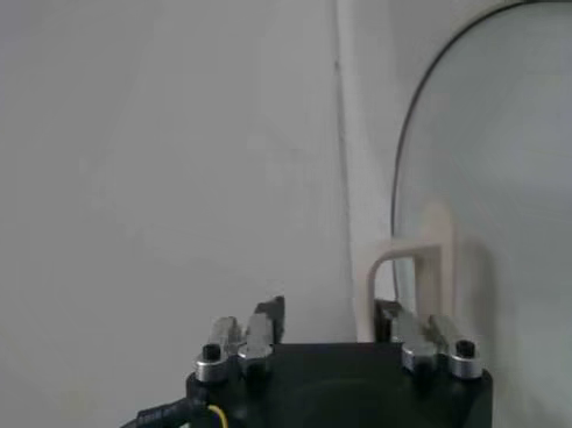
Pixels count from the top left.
Pick the farther one: the spot at pixel x=549, y=106 or the spot at pixel x=227, y=40.
Answer: spot at pixel x=227, y=40
From this vantage point, how far off is the spot at pixel x=82, y=72? [centimetres] Roughly is fine. Leave out the unit.
Answer: 48
Are the camera and the spot at pixel x=211, y=179 separated by more than 30 centimetres?
Answer: yes
